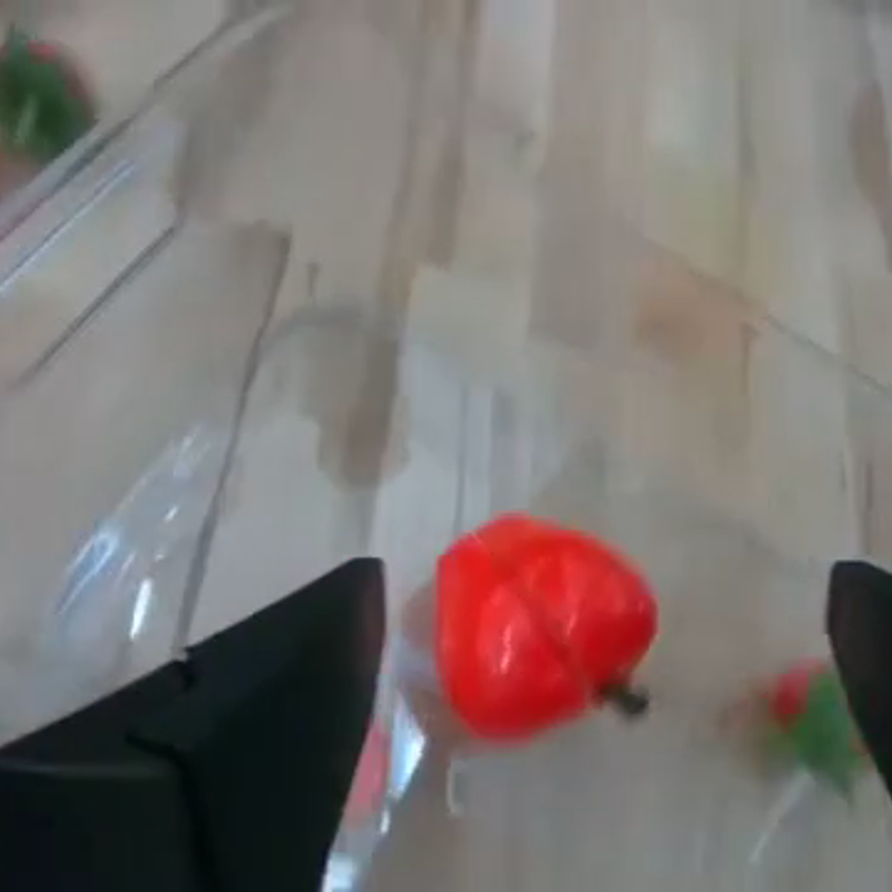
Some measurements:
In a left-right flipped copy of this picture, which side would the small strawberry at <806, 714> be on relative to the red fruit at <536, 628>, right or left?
left
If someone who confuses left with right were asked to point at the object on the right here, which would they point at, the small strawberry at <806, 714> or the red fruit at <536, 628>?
the red fruit
